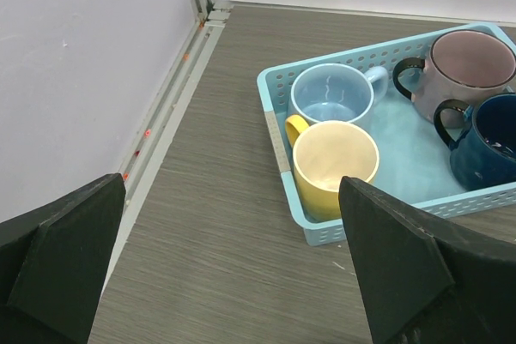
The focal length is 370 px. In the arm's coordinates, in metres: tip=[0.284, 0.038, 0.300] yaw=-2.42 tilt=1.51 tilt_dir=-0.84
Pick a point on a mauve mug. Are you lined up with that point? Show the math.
Mauve mug: at (468, 67)
Where the gripper would land if lowered vertically: (269, 320)
Gap right in the picture ≈ 0.241 m
Gap up in the picture ≈ 0.236 m
Picture right, in the arm's axes = (cos(yaw), sin(yaw)) = (cos(-2.42), sin(-2.42)) = (-0.751, -0.661)
Picture up, in the arm's axes = (-sin(yaw), cos(yaw)) = (0.661, -0.751)
Move = gap right * picture right + gap up * picture up = 0.241 * (-0.751, -0.661) + 0.236 * (0.661, -0.751) = (-0.025, -0.337) m
Goal = tip + move = (0.284, 0.038) + (-0.025, -0.337) = (0.259, -0.299) m
Length of the move = sqrt((-0.025)^2 + (-0.337)^2) = 0.338 m
Lined up (within 0.02 m)? 0.338 >= 0.02, so no
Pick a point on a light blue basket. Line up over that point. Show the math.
Light blue basket: at (415, 177)
Where the gripper would land if lowered vertically: (269, 320)
Gap right in the picture ≈ 0.180 m
Gap up in the picture ≈ 0.148 m
Picture right, in the arm's axes = (cos(yaw), sin(yaw)) = (cos(-2.42), sin(-2.42)) = (-0.751, -0.661)
Picture up, in the arm's axes = (-sin(yaw), cos(yaw)) = (0.661, -0.751)
Move = gap right * picture right + gap up * picture up = 0.180 * (-0.751, -0.661) + 0.148 * (0.661, -0.751) = (-0.037, -0.230) m
Goal = tip + move = (0.284, 0.038) + (-0.037, -0.230) = (0.247, -0.192) m
Length of the move = sqrt((-0.037)^2 + (-0.230)^2) = 0.233 m
Lined up before the move (within 0.02 m)? 0.233 >= 0.02, so no
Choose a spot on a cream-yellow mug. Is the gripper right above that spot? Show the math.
Cream-yellow mug: at (334, 147)
Where the gripper would land if lowered vertically: (269, 320)
Gap right in the picture ≈ 0.077 m
Gap up in the picture ≈ 0.137 m
Picture right, in the arm's axes = (cos(yaw), sin(yaw)) = (cos(-2.42), sin(-2.42)) = (-0.751, -0.661)
Picture up, in the arm's axes = (-sin(yaw), cos(yaw)) = (0.661, -0.751)
Move = gap right * picture right + gap up * picture up = 0.077 * (-0.751, -0.661) + 0.137 * (0.661, -0.751) = (0.033, -0.154) m
Goal = tip + move = (0.284, 0.038) + (0.033, -0.154) = (0.317, -0.116) m
Length of the move = sqrt(0.033^2 + (-0.154)^2) = 0.157 m
Lined up (within 0.02 m)? 0.157 >= 0.02, so no
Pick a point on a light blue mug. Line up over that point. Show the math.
Light blue mug: at (336, 93)
Where the gripper would land if lowered vertically: (269, 320)
Gap right in the picture ≈ 0.099 m
Gap up in the picture ≈ 0.241 m
Picture right, in the arm's axes = (cos(yaw), sin(yaw)) = (cos(-2.42), sin(-2.42)) = (-0.751, -0.661)
Picture up, in the arm's axes = (-sin(yaw), cos(yaw)) = (0.661, -0.751)
Move = gap right * picture right + gap up * picture up = 0.099 * (-0.751, -0.661) + 0.241 * (0.661, -0.751) = (0.085, -0.246) m
Goal = tip + move = (0.284, 0.038) + (0.085, -0.246) = (0.369, -0.208) m
Length of the move = sqrt(0.085^2 + (-0.246)^2) = 0.260 m
Lined up before the move (within 0.02 m)? 0.260 >= 0.02, so no
